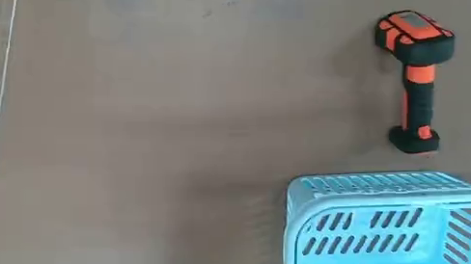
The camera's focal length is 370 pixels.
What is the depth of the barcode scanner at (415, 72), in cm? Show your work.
Physical size ≈ 19.5 cm
Edges: (415, 12), (415, 153)
Apparent size = 153 - 12 = 141 px
Depth = focal length · physical size / apparent size = 370 · 19.5 / 141 = 51.2 cm
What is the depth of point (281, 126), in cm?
58.5
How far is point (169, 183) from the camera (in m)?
0.618
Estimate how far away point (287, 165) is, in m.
0.603
